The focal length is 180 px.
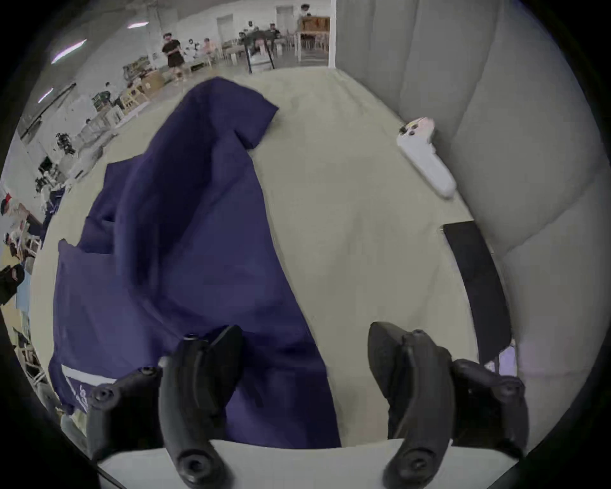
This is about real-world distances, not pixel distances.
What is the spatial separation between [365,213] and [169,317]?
20.5cm

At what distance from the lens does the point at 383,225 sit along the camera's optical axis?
6.42 inches

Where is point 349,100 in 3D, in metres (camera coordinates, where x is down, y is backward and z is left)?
(-0.301, -0.293, -0.093)

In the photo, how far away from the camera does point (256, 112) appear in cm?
21.5

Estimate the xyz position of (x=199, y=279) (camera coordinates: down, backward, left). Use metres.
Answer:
(0.030, -0.138, 0.092)

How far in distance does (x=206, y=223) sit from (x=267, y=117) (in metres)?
0.183

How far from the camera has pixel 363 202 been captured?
17.5 centimetres

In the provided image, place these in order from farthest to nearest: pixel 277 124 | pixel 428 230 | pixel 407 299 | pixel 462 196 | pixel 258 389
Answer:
1. pixel 277 124
2. pixel 462 196
3. pixel 428 230
4. pixel 407 299
5. pixel 258 389

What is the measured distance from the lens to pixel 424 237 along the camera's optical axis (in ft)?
0.518

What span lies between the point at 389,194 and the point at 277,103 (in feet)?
0.939

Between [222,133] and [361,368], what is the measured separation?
1.017ft

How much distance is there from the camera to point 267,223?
0.532 ft

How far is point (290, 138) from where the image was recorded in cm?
22.4

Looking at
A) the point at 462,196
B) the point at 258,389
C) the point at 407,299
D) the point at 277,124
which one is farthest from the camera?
the point at 277,124

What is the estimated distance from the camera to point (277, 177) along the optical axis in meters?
0.190

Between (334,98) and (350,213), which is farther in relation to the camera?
(334,98)

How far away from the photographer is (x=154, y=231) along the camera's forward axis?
5.27 inches

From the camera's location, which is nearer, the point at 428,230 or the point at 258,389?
the point at 258,389

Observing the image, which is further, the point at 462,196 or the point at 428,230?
the point at 462,196

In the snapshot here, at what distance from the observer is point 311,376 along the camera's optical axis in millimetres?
109

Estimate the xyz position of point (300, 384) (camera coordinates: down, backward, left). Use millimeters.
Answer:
(99, -104, 4)

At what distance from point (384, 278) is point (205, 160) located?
23.7 cm

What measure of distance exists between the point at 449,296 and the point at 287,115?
340 mm
